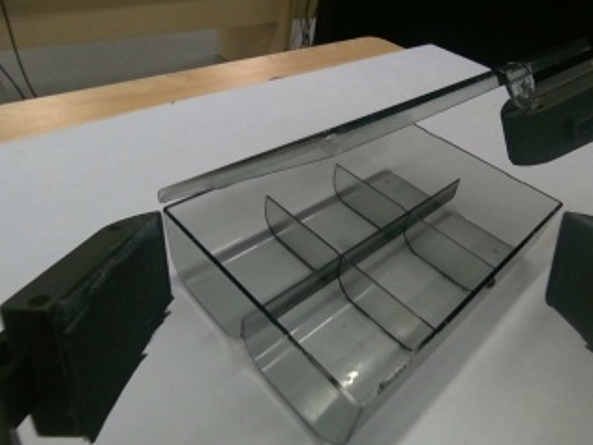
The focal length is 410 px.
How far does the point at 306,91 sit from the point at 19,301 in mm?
379

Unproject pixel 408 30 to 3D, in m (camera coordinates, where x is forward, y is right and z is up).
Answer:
(1.190, 0.333, 0.569)

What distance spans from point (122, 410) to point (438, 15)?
1211mm

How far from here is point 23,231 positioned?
0.230 meters

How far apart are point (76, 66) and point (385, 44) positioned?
6.043 ft

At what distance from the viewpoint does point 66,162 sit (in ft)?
0.919

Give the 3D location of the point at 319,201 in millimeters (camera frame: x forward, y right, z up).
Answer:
(274, 16, 14)

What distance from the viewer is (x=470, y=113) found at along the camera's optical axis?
41.1 cm

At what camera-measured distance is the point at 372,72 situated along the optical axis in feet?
1.521

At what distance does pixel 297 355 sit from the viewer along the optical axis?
0.469 ft

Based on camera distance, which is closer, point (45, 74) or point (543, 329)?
point (543, 329)

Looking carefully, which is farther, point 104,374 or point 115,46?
point 115,46

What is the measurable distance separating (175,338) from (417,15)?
48.06 inches

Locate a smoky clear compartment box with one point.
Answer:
(359, 278)

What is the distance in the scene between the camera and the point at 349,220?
26.4cm

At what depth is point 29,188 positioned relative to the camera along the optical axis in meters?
0.257

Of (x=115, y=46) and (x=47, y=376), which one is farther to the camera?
(x=115, y=46)

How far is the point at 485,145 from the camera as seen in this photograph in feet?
1.190
